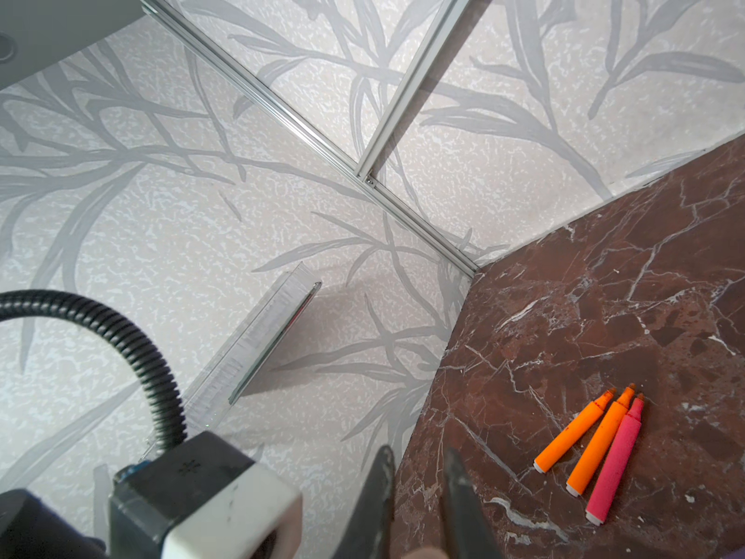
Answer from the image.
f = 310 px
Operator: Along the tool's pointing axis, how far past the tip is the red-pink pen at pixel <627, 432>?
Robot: Moving straight along its axis, the tool tip reaches the level of the red-pink pen at pixel <627, 432> after 5.8 in.
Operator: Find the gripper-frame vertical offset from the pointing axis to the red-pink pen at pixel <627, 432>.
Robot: In the gripper's frame, the vertical correction needed to align with the red-pink pen at pixel <627, 432> is 6.7 in down.
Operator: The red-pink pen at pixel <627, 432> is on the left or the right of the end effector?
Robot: The red-pink pen at pixel <627, 432> is positioned to the gripper's right.
